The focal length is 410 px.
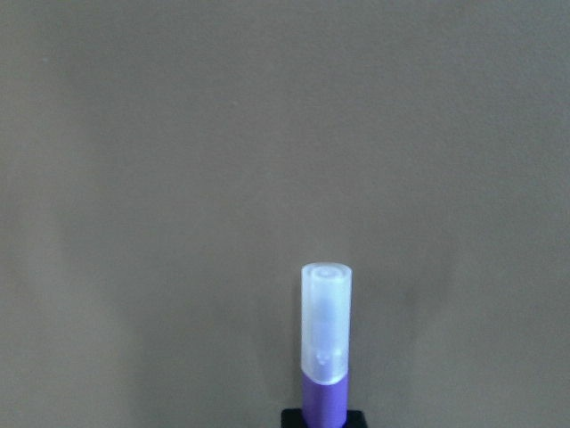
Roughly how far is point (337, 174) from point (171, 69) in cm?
6.9

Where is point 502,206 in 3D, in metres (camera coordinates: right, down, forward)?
(0.077, -0.002, 0.147)

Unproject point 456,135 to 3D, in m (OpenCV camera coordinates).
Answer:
(0.059, -0.026, 0.142)

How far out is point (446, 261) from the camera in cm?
15.4

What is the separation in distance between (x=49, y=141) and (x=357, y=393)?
0.156 meters

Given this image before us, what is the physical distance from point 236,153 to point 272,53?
37 millimetres

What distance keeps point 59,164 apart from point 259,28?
90 mm

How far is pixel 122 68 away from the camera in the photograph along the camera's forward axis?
0.145 metres

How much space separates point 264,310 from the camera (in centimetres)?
16.5

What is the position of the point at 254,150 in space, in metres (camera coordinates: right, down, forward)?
(-0.011, -0.023, 0.149)

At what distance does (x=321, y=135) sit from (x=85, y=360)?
5.45 inches

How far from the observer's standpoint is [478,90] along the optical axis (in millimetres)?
138

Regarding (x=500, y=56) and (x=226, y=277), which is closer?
(x=500, y=56)

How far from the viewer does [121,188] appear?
0.513ft

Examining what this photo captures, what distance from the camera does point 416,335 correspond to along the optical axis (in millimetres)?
162

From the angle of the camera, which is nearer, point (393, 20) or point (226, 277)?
point (393, 20)

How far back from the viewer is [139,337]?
17.3 centimetres

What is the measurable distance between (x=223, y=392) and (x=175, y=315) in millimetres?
40

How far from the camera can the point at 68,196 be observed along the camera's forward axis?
0.159 meters

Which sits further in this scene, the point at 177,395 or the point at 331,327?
the point at 177,395

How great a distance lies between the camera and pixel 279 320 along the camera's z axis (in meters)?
0.165
